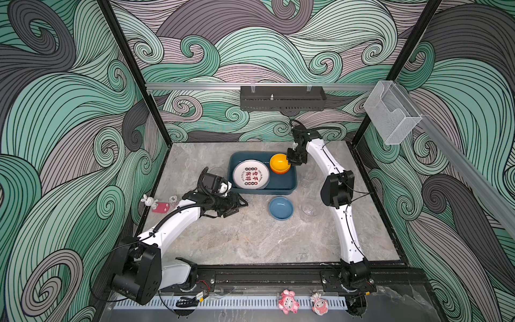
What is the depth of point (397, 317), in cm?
69.2
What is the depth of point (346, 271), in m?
0.663
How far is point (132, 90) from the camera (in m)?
0.924
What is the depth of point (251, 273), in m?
0.777
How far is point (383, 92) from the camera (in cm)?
96.6
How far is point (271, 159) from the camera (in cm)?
107.5
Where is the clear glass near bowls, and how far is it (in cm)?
(309, 209), 93.1 cm
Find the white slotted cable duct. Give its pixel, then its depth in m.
(158, 302), 0.707 m
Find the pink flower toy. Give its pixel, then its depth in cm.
(287, 302), 67.4 cm
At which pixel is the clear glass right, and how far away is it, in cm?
(307, 175), 106.6 cm
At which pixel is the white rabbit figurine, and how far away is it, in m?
(148, 201), 0.890 m
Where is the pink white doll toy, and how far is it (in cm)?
(319, 305), 67.1 cm
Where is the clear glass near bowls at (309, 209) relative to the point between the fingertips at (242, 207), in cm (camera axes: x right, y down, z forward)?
31.5, 3.9, 10.6
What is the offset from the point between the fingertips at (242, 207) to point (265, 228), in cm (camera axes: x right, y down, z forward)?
10.0, 11.2, 6.7
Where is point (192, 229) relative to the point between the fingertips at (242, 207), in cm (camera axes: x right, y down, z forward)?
-23.5, 11.5, 6.4
